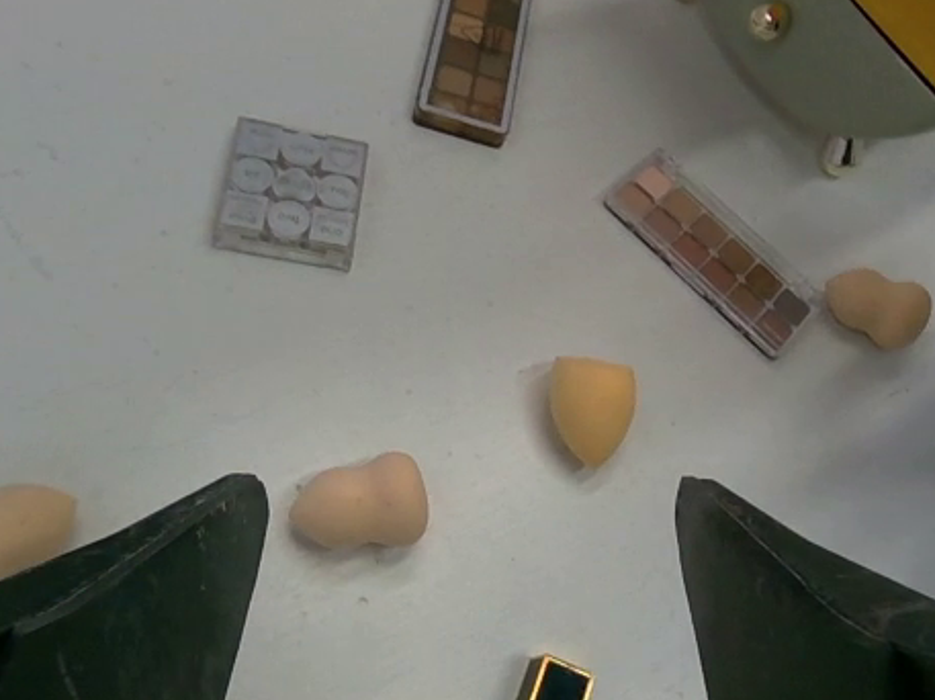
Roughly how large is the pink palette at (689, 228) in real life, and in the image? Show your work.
True size ≈ 13.0 cm
Endpoints: (629, 172), (797, 330)
Apparent size = √((797 − 629)² + (330 − 172)²) = 231 px
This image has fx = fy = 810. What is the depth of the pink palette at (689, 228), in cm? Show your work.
Distance from the camera = focal length × true size / apparent size = 810 × 13.0 / 231 = 45.6 cm
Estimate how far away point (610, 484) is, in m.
0.386
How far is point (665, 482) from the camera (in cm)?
39.4
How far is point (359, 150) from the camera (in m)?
0.405
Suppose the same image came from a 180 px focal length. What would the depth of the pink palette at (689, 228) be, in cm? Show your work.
Distance from the camera = focal length × true size / apparent size = 180 × 13.0 / 231 = 10.1 cm
